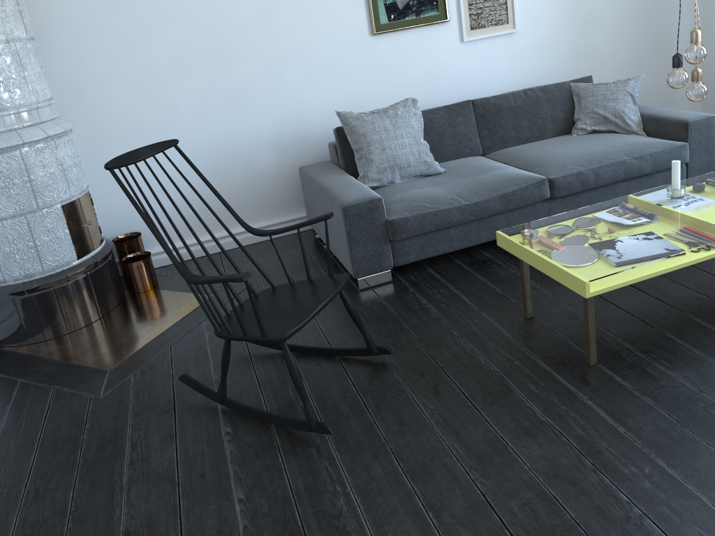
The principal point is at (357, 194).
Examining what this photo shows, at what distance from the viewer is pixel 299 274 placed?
355 centimetres

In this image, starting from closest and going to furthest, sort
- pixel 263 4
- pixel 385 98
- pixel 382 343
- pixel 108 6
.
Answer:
pixel 382 343, pixel 108 6, pixel 263 4, pixel 385 98

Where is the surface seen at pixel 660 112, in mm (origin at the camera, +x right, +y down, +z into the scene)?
(1917, -518, 3885)

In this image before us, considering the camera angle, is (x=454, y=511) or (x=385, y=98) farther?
(x=385, y=98)

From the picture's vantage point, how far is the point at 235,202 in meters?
4.07

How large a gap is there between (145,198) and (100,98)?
1.57 m

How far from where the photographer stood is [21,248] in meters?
3.09

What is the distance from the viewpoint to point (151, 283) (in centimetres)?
366

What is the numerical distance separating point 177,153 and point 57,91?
2.49 feet

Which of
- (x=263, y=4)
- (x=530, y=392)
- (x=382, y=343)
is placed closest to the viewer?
(x=530, y=392)

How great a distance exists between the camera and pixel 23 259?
10.2 feet

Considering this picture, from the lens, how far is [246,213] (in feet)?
13.5

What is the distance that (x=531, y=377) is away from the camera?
2.30m

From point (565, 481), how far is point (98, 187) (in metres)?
3.09

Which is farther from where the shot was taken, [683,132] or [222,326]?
[683,132]

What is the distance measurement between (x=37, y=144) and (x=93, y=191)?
2.43ft

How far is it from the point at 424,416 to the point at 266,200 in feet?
7.39

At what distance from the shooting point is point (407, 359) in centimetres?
254

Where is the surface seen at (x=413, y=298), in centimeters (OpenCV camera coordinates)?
(28, 51, 305)

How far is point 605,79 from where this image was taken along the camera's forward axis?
4730 millimetres

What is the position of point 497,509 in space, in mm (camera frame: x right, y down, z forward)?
(399, 895, 1750)

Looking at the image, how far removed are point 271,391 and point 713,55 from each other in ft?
14.3

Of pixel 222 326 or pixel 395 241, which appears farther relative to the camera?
pixel 395 241
